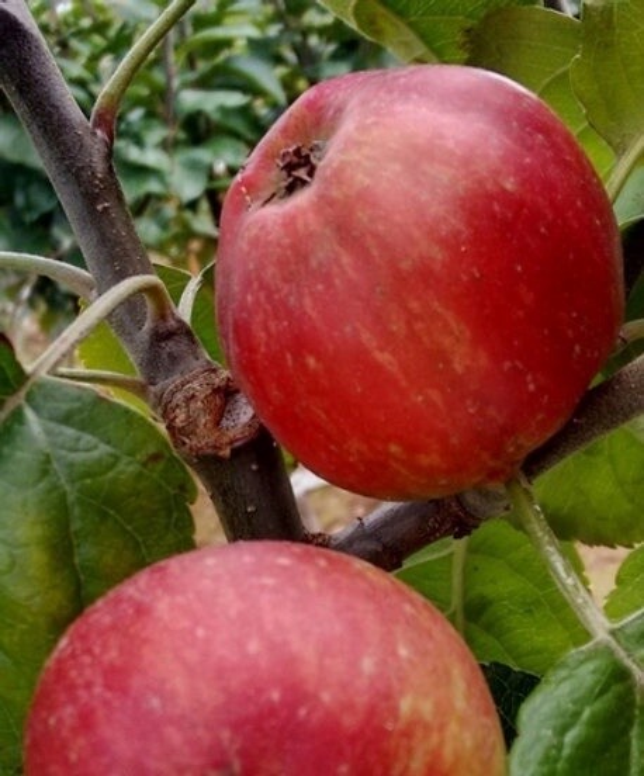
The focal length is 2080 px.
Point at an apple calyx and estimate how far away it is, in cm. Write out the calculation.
Pixel: (297, 167)
Opposite edges: (265, 203), (317, 141)
Size in the image = √((317 - 265)² + (203 - 141)²) = 81 px
Actual size ≈ 1.3 cm
Distance from the camera = focal length × actual size / size in the image = 2080 × 1.3 / 81 = 33.4 cm
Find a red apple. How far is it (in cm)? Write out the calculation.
Pixel: (415, 280)
Opposite edges: (390, 495), (445, 69)
Size in the image = √((445 - 390)² + (495 - 69)²) = 430 px
Actual size ≈ 6.7 cm
Distance from the camera = focal length × actual size / size in the image = 2080 × 6.7 / 430 = 32.4 cm
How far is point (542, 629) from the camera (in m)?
0.46
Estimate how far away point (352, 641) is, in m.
0.31
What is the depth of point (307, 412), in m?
0.33
